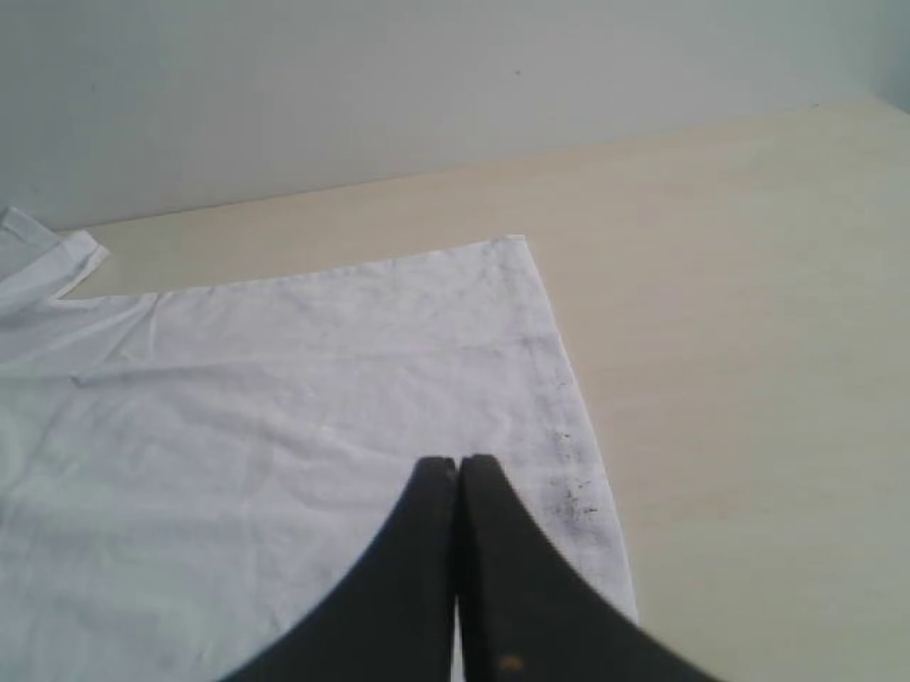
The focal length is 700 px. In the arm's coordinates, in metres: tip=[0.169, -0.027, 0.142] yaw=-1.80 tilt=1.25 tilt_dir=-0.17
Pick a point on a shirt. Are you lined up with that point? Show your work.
Shirt: pixel (256, 398)
Where the gripper would land if it went straight down: below the picture
Error right in the picture ~ -0.147 m
Error up in the picture ~ 0.225 m
Picture right, in the arm's axes = (cos(yaw), sin(yaw)) = (cos(-1.80), sin(-1.80)) = (-0.227, -0.974)
Picture up, in the arm's axes = (-sin(yaw), cos(yaw)) = (0.974, -0.227)
Move = error right * picture right + error up * picture up = -0.147 * (-0.227, -0.974) + 0.225 * (0.974, -0.227) = (0.253, 0.092) m
Goal = tip + move = (0.169, -0.027) + (0.253, 0.092) = (0.422, 0.065) m
Length of the move = sqrt(0.253**2 + 0.092**2) = 0.269 m
Lined up (within 0.02 m)? 0.269 >= 0.02, so no
